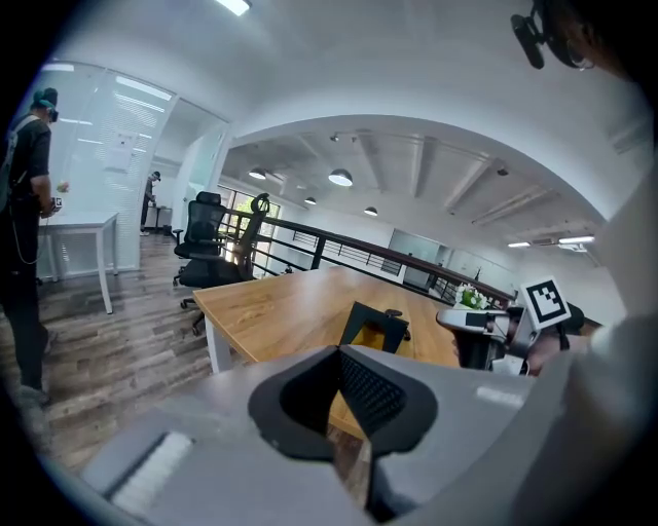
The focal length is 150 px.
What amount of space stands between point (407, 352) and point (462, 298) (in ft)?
1.95

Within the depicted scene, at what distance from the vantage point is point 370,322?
0.30m

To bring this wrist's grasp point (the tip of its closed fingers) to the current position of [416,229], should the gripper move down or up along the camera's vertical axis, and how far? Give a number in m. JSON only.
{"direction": "up", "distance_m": 1.477}

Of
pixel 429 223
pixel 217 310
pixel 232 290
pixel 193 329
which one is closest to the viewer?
pixel 217 310

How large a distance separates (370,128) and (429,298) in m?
1.65

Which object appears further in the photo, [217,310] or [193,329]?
[193,329]

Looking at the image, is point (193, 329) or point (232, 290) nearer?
point (232, 290)

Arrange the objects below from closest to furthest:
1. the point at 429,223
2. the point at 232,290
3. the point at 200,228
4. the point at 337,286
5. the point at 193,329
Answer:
the point at 232,290 → the point at 337,286 → the point at 193,329 → the point at 200,228 → the point at 429,223

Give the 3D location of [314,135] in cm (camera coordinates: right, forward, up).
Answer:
(-47.8, 314.6, 329.0)

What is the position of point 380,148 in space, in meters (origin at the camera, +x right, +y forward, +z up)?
(1.208, 3.294, 3.041)

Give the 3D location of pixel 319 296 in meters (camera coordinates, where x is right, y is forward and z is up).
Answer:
(-0.050, 0.536, -0.101)

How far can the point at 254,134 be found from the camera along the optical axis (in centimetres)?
171.8

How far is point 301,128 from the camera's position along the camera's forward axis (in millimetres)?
1491

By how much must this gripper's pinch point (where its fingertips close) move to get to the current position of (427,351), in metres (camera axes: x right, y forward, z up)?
(0.247, 0.245, -0.177)

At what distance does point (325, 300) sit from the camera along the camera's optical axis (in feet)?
1.70

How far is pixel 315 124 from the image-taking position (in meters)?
1.38

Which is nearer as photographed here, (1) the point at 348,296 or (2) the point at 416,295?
(1) the point at 348,296

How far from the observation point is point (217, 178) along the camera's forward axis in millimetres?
1911

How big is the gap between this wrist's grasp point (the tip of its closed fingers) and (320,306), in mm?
365

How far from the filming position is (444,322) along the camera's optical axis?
0.18 meters

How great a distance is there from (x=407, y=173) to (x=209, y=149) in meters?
4.88

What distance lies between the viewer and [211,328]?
1.102 ft

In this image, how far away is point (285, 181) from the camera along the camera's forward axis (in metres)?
4.98

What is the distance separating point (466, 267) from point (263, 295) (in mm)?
6363

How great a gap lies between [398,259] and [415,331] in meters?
0.74

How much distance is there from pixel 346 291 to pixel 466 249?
20.005 ft

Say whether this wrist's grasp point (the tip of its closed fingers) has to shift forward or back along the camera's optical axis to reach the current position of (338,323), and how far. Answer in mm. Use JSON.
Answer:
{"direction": "forward", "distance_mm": 293}
